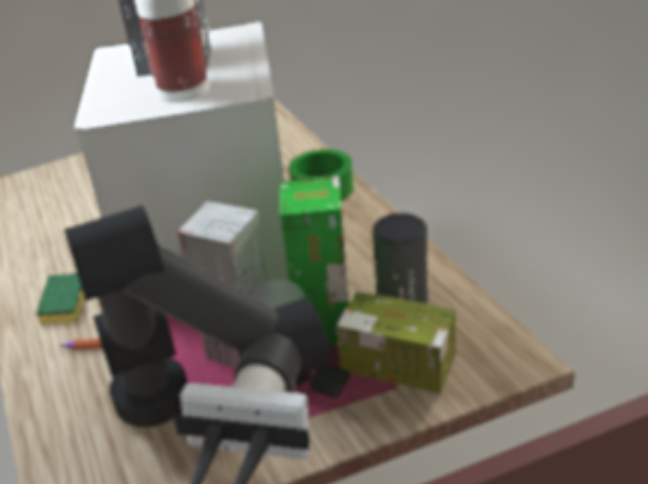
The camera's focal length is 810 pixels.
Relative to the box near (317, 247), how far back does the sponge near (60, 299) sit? 16.9 centimetres
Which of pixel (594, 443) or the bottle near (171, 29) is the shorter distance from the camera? pixel (594, 443)
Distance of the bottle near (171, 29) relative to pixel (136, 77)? 14.9 centimetres
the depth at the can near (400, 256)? 101.2 centimetres
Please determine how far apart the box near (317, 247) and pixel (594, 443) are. 34.7 centimetres
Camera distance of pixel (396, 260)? 101.7 centimetres
